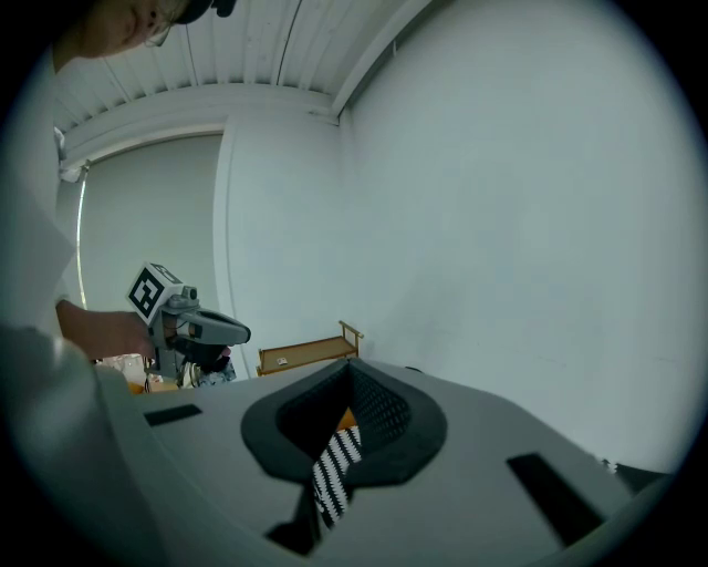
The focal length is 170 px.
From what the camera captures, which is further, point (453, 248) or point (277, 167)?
point (277, 167)

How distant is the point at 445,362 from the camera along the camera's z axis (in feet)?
2.183

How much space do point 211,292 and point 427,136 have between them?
186.4cm

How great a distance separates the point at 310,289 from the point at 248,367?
896mm

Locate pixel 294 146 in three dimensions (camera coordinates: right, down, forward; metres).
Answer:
(-0.584, -1.348, 1.371)

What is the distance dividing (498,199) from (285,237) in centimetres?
144.2

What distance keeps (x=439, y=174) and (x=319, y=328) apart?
4.757 feet

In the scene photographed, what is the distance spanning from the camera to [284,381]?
0.072 metres

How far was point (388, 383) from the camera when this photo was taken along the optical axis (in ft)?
0.249

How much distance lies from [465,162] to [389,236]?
54.0 centimetres

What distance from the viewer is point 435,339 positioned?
718 millimetres

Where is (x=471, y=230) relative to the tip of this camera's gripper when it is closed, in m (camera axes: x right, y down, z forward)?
(0.458, -0.242, 0.437)

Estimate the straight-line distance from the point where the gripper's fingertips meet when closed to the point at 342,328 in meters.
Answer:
1.548

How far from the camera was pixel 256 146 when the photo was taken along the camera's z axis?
1.218 meters

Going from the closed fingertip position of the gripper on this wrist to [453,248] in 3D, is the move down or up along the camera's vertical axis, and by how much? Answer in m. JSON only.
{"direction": "up", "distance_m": 0.185}

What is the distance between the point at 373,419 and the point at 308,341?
152.4 cm

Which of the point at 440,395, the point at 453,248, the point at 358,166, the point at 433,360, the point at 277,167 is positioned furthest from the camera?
the point at 277,167

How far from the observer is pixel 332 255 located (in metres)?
1.553

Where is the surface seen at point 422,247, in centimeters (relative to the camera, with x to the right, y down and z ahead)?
(33.1, -15.9, 76.0)

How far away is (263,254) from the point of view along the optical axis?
1310mm

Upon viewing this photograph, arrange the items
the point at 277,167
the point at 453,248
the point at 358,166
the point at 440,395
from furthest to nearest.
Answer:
the point at 277,167 > the point at 358,166 > the point at 453,248 > the point at 440,395

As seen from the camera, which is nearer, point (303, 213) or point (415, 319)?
point (415, 319)

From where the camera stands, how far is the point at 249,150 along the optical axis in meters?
1.196

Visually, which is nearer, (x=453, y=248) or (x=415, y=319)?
(x=453, y=248)

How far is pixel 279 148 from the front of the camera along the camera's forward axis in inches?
51.70

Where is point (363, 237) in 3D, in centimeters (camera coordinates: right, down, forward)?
(7.6, -31.3, 118.9)

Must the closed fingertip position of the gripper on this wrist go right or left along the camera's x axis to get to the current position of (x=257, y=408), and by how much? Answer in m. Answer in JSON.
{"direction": "left", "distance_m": 0.028}
